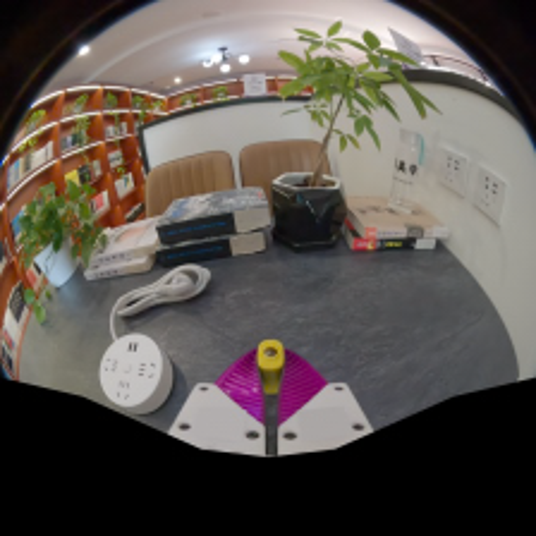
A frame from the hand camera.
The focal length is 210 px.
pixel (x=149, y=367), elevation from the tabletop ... 3 centimeters
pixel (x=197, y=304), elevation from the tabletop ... 0 centimeters
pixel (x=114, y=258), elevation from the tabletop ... 4 centimeters
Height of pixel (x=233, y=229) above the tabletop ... 5 centimeters
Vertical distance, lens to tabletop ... 21 centimeters
